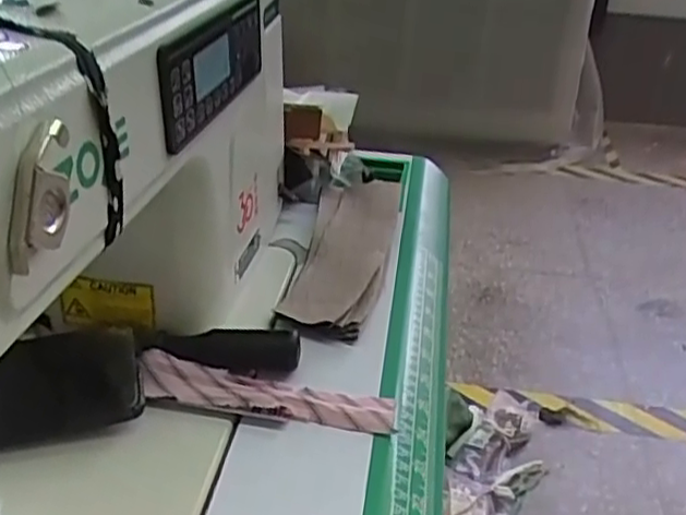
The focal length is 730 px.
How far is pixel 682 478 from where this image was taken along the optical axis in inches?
55.22

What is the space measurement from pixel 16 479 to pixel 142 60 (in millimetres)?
213

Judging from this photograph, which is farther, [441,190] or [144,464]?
[441,190]

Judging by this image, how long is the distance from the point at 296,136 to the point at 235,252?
0.163 meters

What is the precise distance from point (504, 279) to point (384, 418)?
164.8cm

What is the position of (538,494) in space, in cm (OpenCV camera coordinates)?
(35.6, 43.3, 133.6)

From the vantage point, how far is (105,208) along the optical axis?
300 millimetres

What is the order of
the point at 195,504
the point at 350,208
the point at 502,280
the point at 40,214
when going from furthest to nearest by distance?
the point at 502,280
the point at 350,208
the point at 195,504
the point at 40,214

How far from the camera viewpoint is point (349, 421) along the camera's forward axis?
414mm

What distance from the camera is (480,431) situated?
4.636 ft

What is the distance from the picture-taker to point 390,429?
1.337ft

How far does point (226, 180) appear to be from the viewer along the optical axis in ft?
1.502

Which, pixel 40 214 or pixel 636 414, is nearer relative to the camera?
pixel 40 214

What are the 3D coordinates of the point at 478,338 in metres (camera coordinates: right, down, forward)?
(0.325, 0.195, 1.757)

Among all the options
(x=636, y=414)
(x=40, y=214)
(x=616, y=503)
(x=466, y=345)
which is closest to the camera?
(x=40, y=214)

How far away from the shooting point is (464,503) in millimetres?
1237

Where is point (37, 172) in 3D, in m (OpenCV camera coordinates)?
(-0.101, -0.028, 0.241)

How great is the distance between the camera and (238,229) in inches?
19.46

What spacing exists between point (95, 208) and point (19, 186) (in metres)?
0.055

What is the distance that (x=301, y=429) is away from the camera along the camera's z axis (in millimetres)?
412

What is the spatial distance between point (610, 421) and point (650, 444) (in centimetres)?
8.8

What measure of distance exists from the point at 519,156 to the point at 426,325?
2218mm

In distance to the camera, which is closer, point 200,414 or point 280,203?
point 200,414
